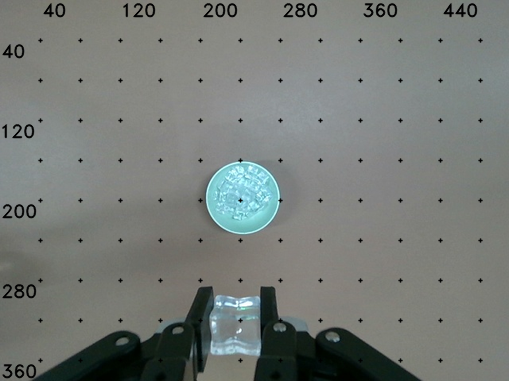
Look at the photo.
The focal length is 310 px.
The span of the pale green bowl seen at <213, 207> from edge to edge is 137 mm.
